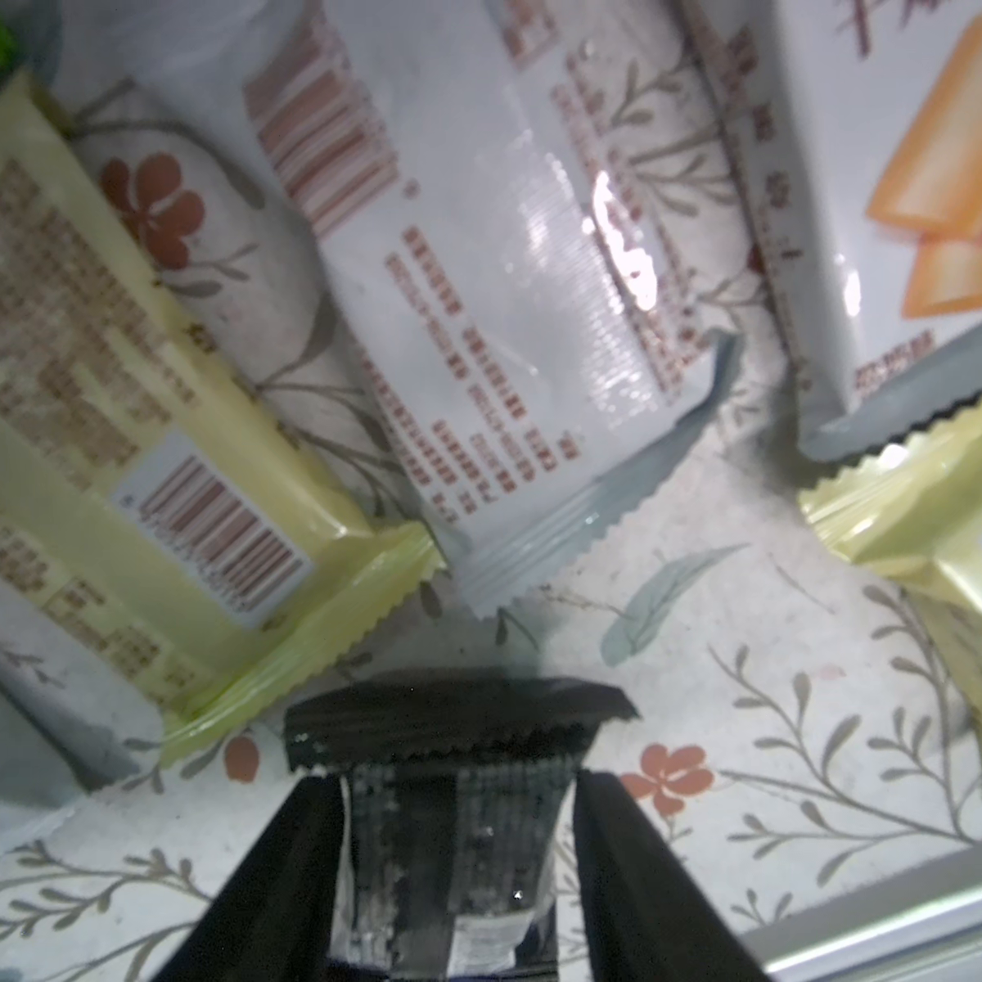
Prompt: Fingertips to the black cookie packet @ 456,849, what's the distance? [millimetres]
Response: About 8 millimetres

